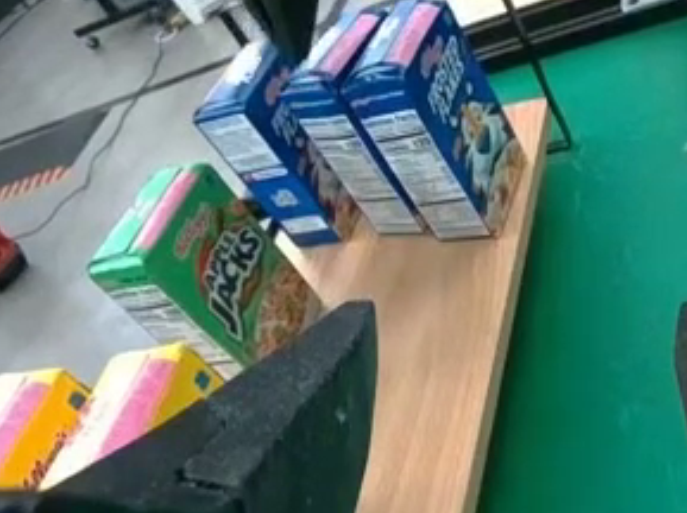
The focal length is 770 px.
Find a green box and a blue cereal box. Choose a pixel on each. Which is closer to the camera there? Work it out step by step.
Green box: at (191, 264), depth ≈ 38.9 cm
Blue cereal box: at (248, 124), depth ≈ 45.0 cm
Compare the depths: 38.9 < 45.0
Answer: green box
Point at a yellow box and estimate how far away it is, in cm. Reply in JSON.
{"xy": [20, 426], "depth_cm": 30.6}
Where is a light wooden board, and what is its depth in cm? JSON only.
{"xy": [438, 286], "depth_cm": 44.6}
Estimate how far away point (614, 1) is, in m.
0.647
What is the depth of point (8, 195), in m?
3.244
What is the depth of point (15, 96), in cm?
420.4
